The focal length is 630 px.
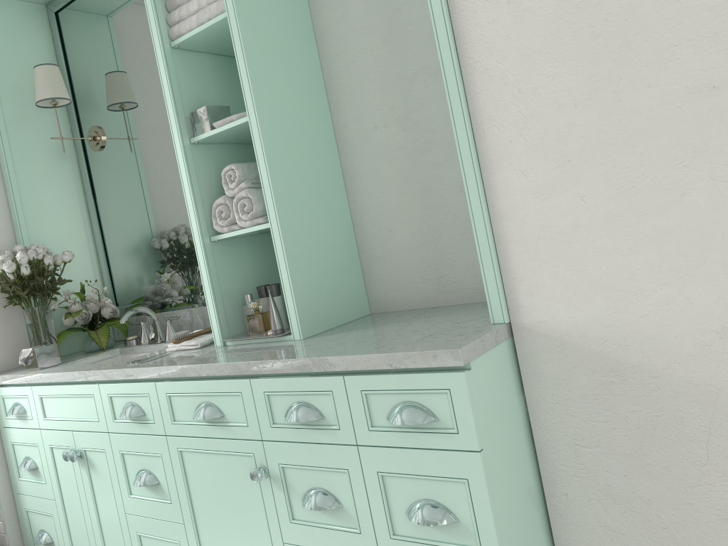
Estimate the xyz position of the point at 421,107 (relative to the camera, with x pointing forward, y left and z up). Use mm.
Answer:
(2408, -219, 530)

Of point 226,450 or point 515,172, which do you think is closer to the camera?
point 515,172

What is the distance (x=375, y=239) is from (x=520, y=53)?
42.7 inches

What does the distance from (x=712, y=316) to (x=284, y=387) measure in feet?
4.04

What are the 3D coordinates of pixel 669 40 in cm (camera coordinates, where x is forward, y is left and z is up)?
(152, -73, 49)

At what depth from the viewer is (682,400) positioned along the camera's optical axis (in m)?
1.60

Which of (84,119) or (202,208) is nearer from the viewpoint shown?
(202,208)

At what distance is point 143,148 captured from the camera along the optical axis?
3436 millimetres

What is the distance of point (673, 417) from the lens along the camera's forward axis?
162cm

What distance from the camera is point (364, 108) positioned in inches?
101

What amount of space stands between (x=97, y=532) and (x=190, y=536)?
70 cm

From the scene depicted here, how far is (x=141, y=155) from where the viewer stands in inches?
136

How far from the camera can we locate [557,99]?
169 centimetres

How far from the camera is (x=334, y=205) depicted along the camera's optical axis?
2592 mm

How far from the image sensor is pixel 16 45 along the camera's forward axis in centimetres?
361

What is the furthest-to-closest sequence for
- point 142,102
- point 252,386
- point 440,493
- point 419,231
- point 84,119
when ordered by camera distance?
point 84,119 > point 142,102 > point 419,231 > point 252,386 > point 440,493

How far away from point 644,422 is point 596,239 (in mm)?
499

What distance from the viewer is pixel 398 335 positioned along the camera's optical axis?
2.01 metres

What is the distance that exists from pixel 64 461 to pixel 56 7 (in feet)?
8.43

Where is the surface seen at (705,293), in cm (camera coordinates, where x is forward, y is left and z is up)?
(154, -84, -12)

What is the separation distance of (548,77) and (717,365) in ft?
2.78

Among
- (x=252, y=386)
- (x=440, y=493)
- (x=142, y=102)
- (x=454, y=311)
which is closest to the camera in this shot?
(x=440, y=493)

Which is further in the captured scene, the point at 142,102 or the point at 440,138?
the point at 142,102
